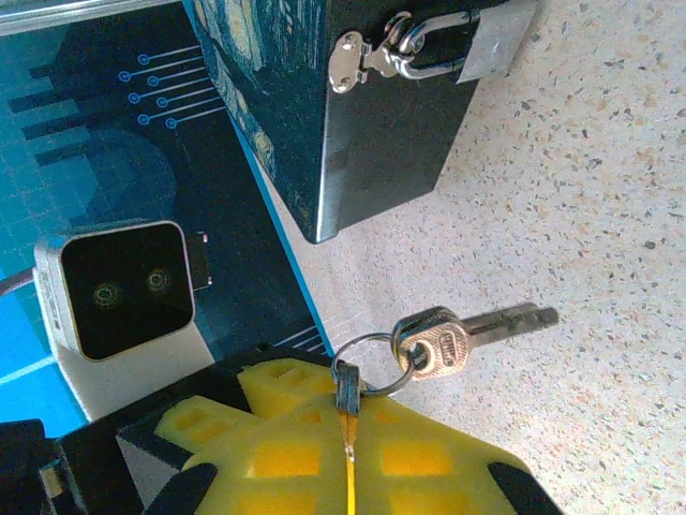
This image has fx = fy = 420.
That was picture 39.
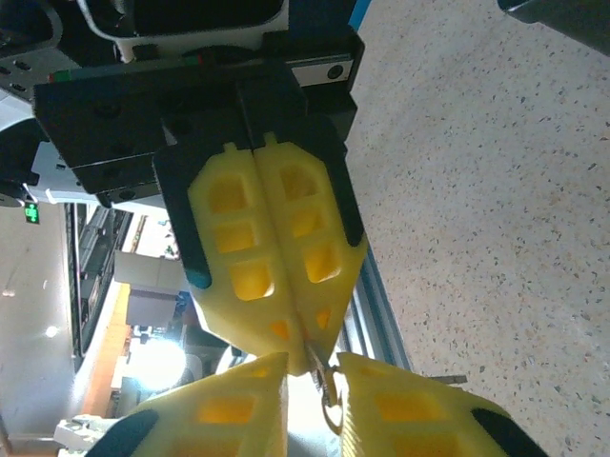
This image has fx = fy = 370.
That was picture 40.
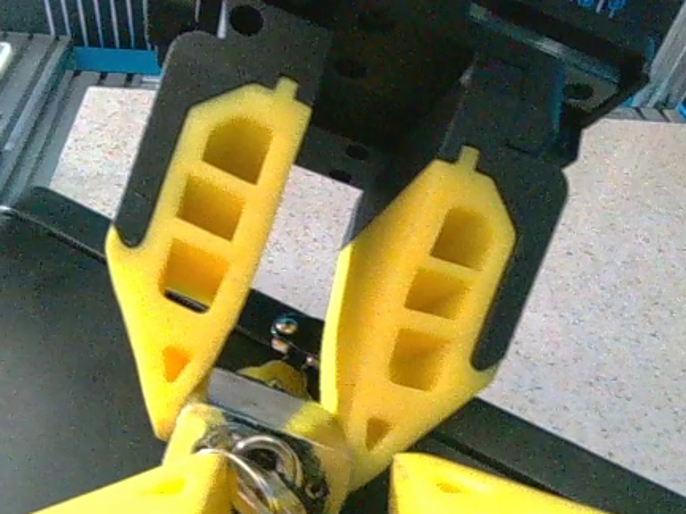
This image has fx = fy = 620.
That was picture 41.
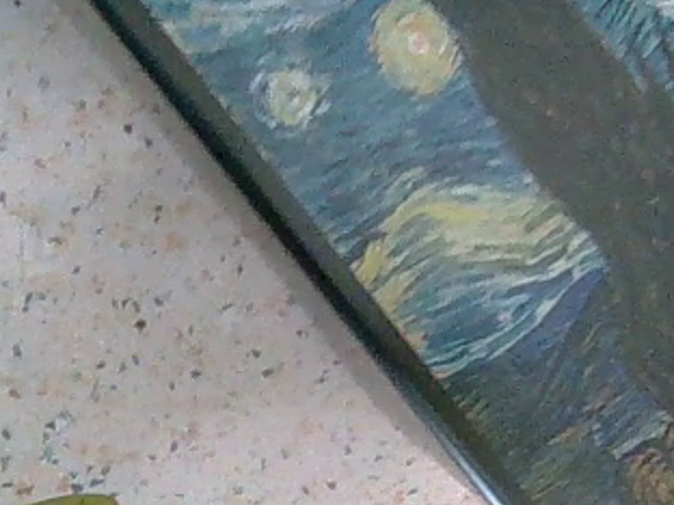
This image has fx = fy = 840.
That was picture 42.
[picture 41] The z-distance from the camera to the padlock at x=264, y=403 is 11.2 cm.
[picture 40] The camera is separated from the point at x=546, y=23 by 15.5 cm.
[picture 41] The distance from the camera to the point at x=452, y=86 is 12.3 cm.
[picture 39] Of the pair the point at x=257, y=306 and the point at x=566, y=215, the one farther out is the point at x=257, y=306.
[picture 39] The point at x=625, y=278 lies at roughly 16.8 cm from the camera.
